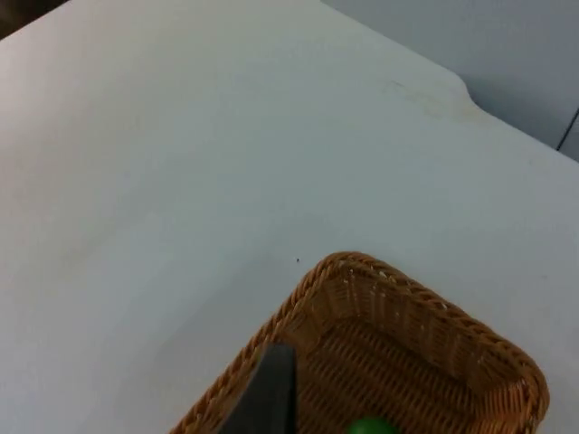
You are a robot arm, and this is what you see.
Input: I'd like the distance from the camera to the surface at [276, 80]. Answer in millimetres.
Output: 658
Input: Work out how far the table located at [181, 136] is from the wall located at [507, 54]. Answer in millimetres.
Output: 361
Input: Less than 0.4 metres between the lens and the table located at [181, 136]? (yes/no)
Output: No.
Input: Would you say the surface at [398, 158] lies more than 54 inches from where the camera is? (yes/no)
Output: No.
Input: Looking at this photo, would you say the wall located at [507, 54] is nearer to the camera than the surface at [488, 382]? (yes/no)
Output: No.
